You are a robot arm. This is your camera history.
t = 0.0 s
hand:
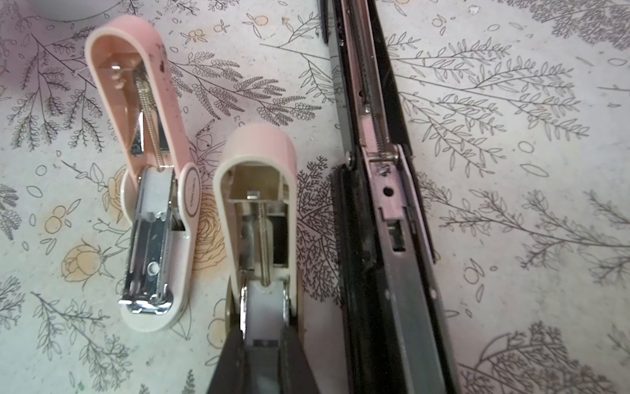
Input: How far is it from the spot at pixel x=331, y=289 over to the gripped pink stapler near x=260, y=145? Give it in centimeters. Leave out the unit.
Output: 7.9
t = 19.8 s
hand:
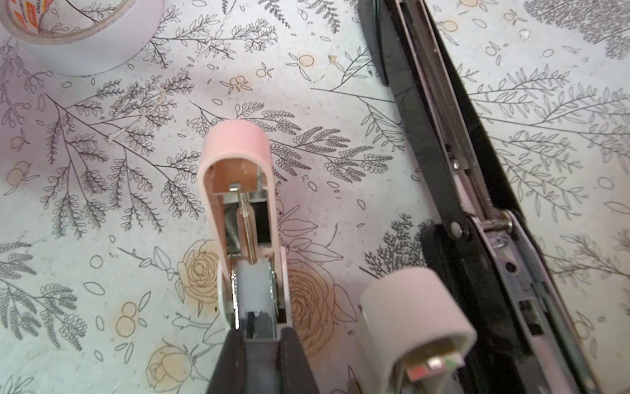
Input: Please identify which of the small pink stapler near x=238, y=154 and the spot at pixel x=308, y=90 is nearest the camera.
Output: small pink stapler near x=238, y=154
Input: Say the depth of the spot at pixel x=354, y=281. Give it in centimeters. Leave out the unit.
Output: 14.5
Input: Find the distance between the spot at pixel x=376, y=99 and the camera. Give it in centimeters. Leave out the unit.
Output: 17.3
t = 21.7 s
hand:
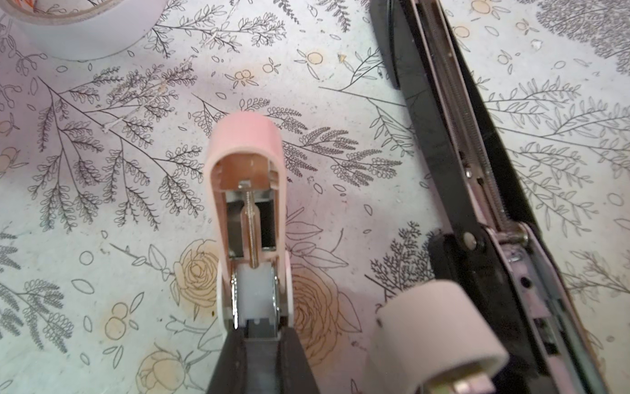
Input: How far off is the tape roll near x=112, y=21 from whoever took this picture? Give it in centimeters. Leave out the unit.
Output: 14.0
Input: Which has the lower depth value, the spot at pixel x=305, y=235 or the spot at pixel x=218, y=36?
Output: spot at pixel x=305, y=235
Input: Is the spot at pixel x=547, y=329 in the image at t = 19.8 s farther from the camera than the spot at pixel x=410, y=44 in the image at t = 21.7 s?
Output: no
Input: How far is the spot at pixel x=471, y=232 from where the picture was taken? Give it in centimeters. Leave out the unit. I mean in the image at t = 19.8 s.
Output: 12.8
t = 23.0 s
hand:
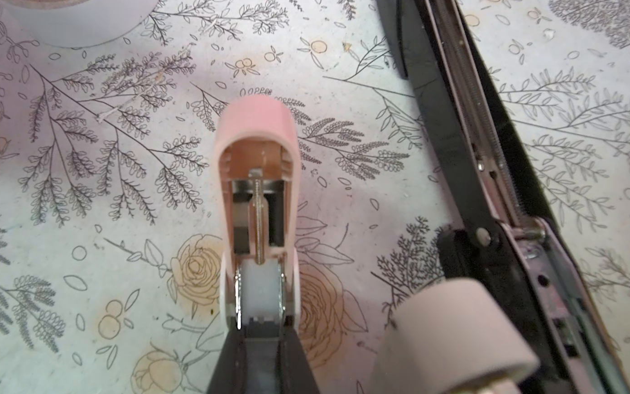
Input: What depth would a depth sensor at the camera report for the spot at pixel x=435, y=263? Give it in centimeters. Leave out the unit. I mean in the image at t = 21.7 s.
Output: 14.5
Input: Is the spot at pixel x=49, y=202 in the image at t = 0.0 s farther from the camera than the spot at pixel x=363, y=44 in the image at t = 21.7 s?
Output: no
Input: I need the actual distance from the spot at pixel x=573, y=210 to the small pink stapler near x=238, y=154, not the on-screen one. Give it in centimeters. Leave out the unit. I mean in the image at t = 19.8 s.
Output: 16.3
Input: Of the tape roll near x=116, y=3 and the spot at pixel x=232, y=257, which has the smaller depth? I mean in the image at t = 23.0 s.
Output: spot at pixel x=232, y=257
